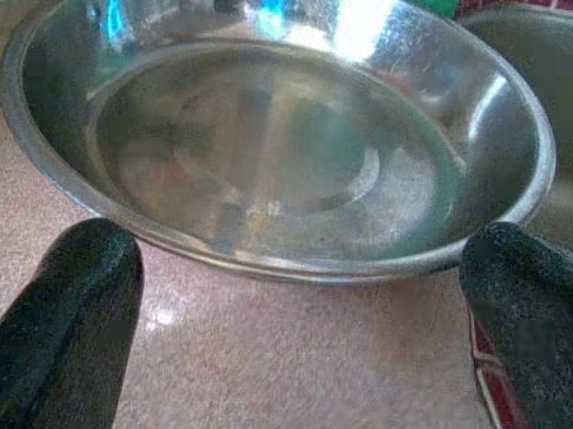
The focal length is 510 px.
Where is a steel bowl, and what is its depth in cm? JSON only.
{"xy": [226, 166], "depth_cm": 17.4}
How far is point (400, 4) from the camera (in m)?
0.203
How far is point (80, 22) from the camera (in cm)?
16.9
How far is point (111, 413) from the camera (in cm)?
8.3
